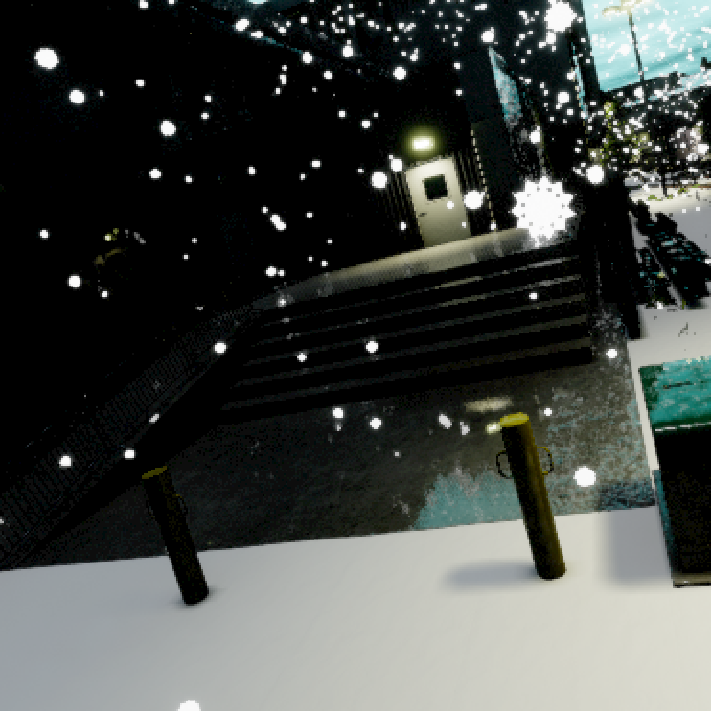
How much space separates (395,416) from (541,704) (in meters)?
5.57

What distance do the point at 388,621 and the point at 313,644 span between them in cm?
54

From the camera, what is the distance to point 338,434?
8908mm

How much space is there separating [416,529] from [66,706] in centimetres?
282

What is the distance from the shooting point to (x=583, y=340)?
888 centimetres

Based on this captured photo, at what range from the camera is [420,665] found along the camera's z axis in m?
3.99

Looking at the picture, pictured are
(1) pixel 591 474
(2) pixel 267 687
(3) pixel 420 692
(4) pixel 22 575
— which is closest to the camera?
(3) pixel 420 692

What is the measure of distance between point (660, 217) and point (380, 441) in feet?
54.7

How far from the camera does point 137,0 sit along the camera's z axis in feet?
45.5

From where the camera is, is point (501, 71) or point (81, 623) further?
point (501, 71)

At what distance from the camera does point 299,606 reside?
505 centimetres

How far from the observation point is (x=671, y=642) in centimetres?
345

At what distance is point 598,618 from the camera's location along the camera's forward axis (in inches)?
151

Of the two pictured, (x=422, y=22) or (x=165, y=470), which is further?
(x=422, y=22)

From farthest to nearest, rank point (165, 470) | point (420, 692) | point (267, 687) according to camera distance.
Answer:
point (165, 470) > point (267, 687) > point (420, 692)

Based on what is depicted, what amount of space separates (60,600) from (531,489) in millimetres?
4776

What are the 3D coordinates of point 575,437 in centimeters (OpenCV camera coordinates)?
(239, 86, 645)

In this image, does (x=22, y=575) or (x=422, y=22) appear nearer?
(x=22, y=575)

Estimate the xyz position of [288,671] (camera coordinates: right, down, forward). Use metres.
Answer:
(-0.40, 2.05, 4.38)

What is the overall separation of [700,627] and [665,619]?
0.20 m

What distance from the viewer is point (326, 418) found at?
977 cm

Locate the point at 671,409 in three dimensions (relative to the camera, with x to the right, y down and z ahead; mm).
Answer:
(2083, 344, 3844)

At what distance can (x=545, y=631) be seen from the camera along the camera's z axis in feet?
12.8
